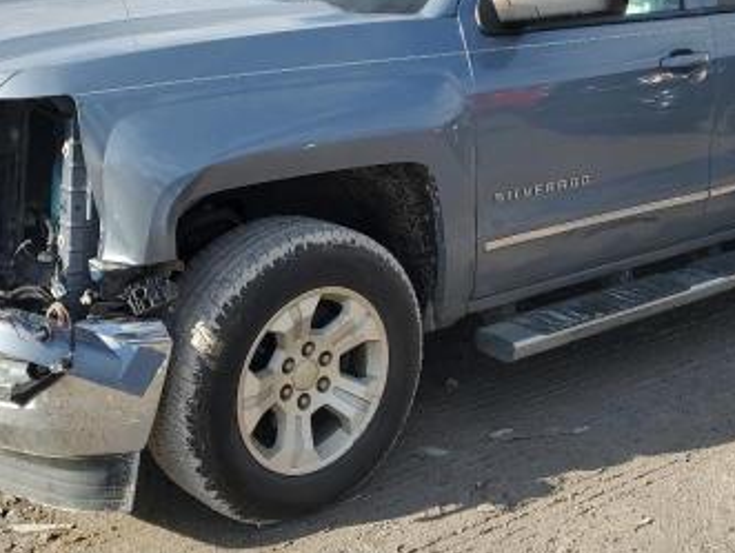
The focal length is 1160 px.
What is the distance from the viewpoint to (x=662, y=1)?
4346mm

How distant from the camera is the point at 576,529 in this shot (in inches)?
142

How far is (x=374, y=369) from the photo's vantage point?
362 cm

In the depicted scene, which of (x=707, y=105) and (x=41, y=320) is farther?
(x=707, y=105)

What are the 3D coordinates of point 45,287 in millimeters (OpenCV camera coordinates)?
(-861, 28, 3125)

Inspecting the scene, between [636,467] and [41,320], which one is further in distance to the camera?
[636,467]

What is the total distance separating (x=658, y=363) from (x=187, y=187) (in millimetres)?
2595

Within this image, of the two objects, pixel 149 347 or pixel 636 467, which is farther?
pixel 636 467

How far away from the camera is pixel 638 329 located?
17.3 ft

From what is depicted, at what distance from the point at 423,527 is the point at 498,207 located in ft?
3.42

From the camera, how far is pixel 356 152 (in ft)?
11.1

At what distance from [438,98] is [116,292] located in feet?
3.81

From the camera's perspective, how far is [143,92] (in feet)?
9.87

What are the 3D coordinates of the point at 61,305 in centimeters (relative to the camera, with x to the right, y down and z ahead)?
(-79, 7, 301)

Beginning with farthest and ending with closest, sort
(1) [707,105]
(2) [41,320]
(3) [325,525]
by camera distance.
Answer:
(1) [707,105], (3) [325,525], (2) [41,320]

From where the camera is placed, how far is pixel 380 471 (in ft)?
12.9

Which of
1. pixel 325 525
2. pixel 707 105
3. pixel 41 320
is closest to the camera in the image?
pixel 41 320

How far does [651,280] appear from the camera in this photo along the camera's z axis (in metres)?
4.61

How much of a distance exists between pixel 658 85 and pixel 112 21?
1976 millimetres

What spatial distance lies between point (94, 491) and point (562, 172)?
72.7 inches

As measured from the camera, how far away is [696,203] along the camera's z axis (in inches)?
179

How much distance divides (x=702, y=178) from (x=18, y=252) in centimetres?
264

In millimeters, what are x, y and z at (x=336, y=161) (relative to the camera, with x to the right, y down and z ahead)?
(-90, -336, 3354)
